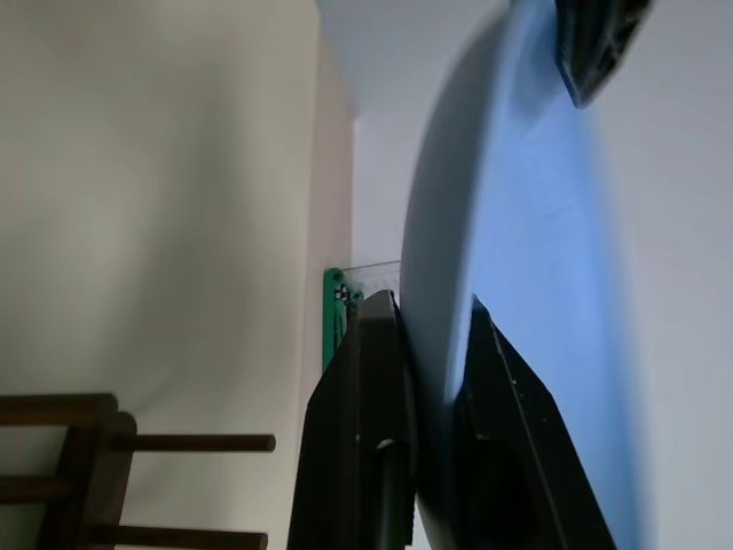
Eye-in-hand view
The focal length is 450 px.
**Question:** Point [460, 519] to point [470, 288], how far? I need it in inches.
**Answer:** 1.3 inches or so.

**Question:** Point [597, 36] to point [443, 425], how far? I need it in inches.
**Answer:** 4.4 inches or so.

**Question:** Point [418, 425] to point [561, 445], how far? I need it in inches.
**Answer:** 0.8 inches or so.

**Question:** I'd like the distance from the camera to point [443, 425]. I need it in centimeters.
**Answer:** 6.4 centimeters, roughly.

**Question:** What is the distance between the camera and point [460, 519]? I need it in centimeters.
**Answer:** Approximately 6.2 centimeters.

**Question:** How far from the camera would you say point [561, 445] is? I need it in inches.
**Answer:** Roughly 2.4 inches.

